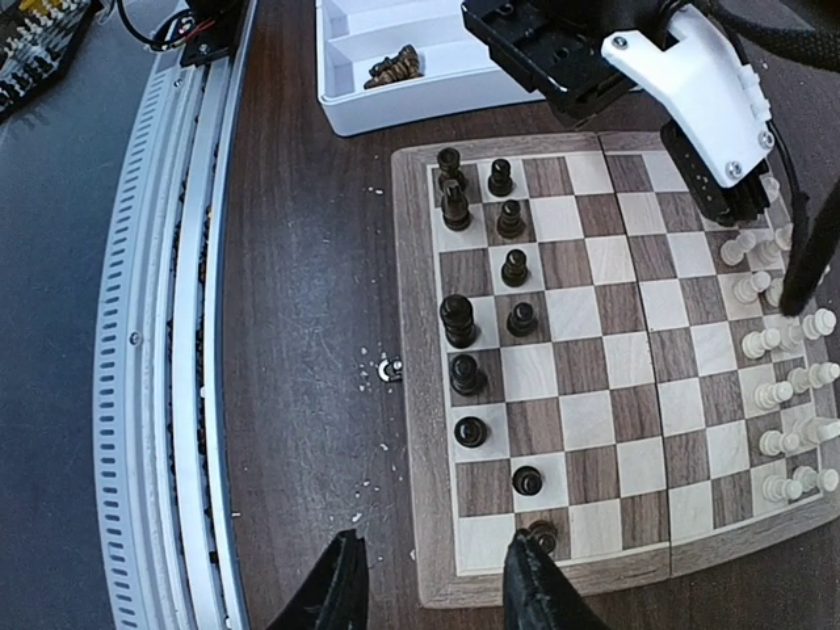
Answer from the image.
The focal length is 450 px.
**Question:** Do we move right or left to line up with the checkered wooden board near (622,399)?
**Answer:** right

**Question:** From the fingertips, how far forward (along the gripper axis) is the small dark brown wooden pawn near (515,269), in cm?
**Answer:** 16.3

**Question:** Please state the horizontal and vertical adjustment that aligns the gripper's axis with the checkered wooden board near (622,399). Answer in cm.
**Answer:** right by 10.7, down by 4.9

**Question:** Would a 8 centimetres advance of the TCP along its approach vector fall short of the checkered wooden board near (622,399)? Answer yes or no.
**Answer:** yes

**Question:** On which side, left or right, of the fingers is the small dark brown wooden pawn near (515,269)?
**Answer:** right

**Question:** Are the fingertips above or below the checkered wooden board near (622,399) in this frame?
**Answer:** below

